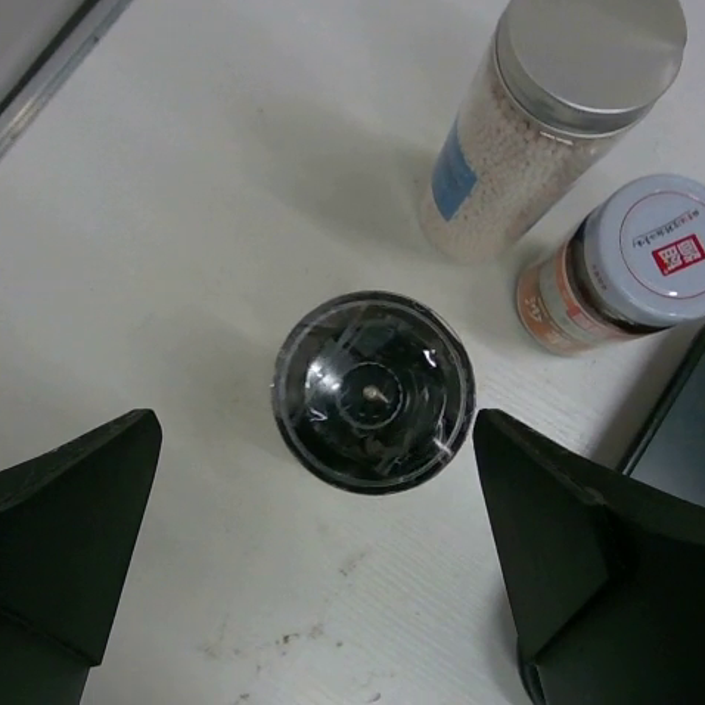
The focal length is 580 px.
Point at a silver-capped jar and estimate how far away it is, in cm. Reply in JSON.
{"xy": [574, 70], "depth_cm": 17.4}
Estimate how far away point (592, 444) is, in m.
0.308
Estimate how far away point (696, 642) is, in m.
0.061
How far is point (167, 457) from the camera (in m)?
0.299
